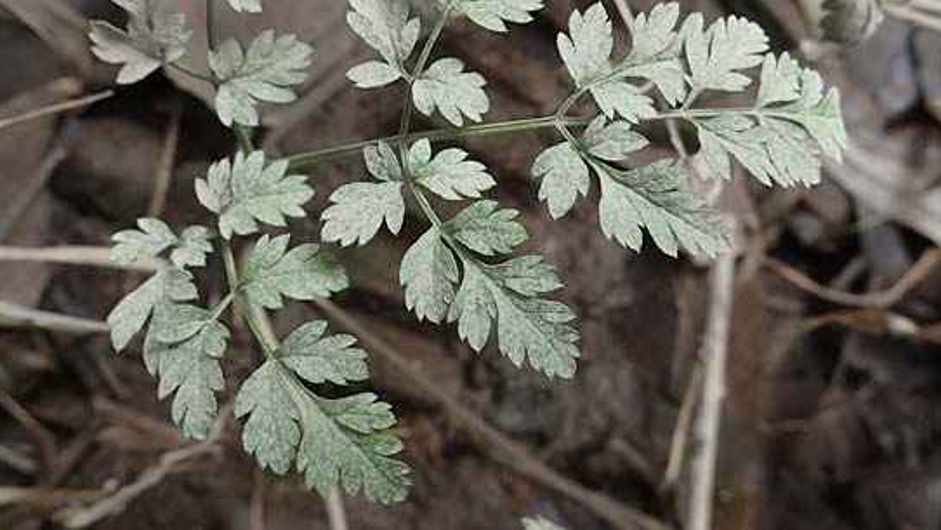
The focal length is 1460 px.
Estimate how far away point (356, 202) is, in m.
0.185
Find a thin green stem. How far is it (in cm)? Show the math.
Position in the image: (429, 136)
Opposite edges: (287, 157), (589, 119)
Span in the image = √((589 − 287)² + (157 − 119)²) = 304 px
Actual span ≈ 4.3 cm
Depth = focal length × actual span / span in the image = 1460 × 4.3 / 304 = 20.7 cm
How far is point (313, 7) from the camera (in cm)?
26.8
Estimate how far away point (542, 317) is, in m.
0.185
